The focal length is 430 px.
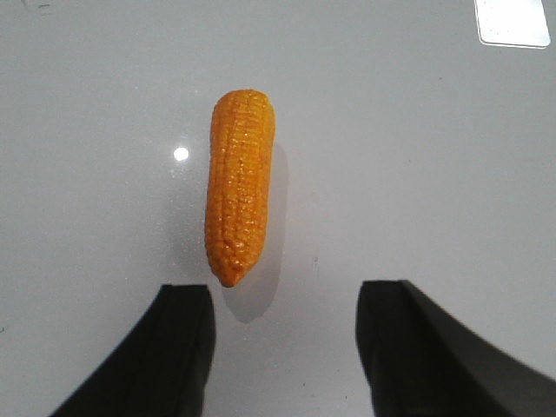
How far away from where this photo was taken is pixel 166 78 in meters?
0.35

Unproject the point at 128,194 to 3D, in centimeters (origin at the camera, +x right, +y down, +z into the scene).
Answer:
(-10.5, -0.3, 30.7)

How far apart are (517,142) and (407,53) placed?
114 mm

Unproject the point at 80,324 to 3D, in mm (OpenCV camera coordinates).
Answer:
(-121, 78, 269)

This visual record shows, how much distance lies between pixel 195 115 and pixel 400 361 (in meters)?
0.28

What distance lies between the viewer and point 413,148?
1.061ft

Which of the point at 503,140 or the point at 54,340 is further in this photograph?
the point at 503,140

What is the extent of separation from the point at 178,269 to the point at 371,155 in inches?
6.37

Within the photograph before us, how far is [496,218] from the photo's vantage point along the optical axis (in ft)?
0.98

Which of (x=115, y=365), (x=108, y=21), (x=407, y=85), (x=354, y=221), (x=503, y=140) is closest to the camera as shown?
(x=115, y=365)

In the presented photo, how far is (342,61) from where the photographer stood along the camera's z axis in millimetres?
359

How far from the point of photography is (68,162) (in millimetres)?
317

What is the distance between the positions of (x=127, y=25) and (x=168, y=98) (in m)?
0.09

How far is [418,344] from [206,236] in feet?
0.63

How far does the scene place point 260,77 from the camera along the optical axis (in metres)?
0.35

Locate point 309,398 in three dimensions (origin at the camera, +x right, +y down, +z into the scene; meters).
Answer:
(0.020, 0.117, 0.251)

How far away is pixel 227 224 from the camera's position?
0.26m

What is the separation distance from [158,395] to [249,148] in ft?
0.70

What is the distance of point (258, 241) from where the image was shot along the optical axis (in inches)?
10.41

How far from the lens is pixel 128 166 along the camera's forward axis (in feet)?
1.04

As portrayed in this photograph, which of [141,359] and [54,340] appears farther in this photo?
[54,340]

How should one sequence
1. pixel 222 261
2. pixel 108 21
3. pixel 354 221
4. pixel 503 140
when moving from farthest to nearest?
pixel 108 21
pixel 503 140
pixel 354 221
pixel 222 261

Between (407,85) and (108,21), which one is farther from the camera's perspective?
(108,21)
